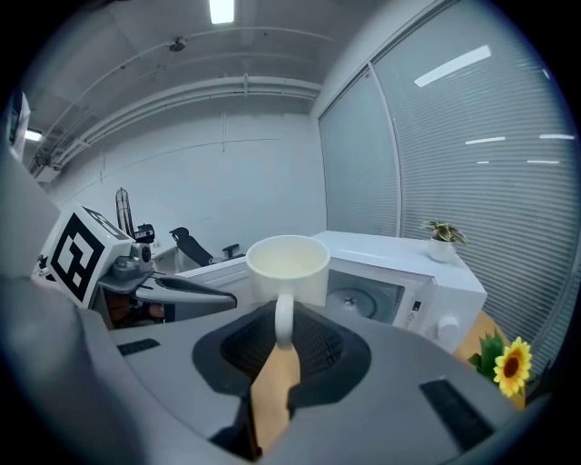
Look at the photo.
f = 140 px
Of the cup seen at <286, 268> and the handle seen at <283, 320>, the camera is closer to the handle.
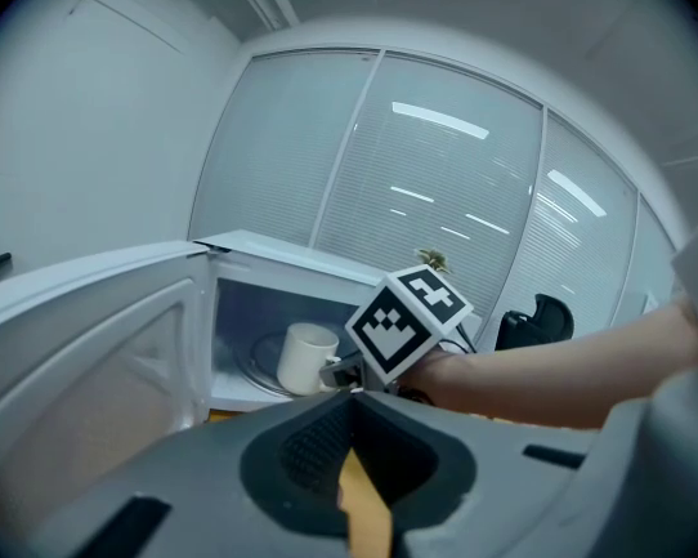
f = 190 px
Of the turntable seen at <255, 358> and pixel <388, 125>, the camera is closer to the turntable seen at <255, 358>.
